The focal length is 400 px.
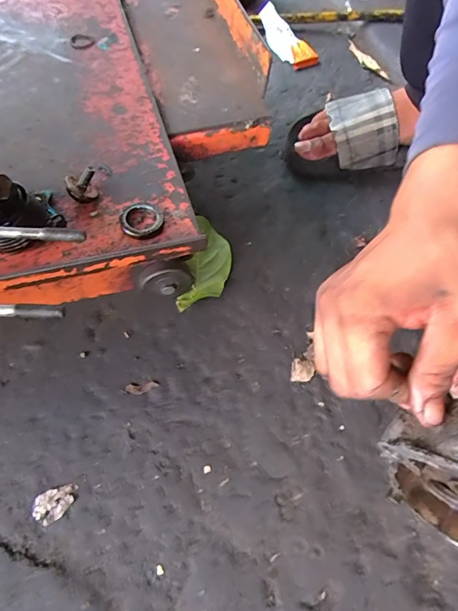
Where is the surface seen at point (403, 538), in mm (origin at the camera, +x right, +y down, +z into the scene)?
(141, 189, 325)

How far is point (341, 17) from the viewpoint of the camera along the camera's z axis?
2.277 ft

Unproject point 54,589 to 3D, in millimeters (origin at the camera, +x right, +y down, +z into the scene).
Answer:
(-129, 210, 296)

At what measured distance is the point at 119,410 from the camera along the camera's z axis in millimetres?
365

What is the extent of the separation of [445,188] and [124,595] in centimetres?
35.2

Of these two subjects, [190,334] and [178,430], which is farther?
[190,334]

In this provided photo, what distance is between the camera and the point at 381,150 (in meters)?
0.504

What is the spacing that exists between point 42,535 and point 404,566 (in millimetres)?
285

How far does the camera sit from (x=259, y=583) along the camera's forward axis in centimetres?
30.4

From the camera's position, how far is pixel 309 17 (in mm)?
690

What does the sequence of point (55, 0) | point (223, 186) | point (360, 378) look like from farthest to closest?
point (223, 186)
point (55, 0)
point (360, 378)

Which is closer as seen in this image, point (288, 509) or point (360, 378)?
point (360, 378)

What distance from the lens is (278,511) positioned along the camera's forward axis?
1.075 feet

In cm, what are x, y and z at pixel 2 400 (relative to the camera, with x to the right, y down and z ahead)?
(-20.5, 8.6, 36.3)

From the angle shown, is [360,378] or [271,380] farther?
[271,380]

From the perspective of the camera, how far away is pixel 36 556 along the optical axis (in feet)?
1.007

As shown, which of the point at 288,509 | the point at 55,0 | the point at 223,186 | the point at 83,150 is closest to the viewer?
the point at 83,150

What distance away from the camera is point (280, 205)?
1.631ft

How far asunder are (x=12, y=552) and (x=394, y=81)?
0.771m

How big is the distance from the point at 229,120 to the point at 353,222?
0.232m

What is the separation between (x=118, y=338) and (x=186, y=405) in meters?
0.097

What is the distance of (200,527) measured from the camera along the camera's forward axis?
320 millimetres

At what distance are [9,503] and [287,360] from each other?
0.266 meters
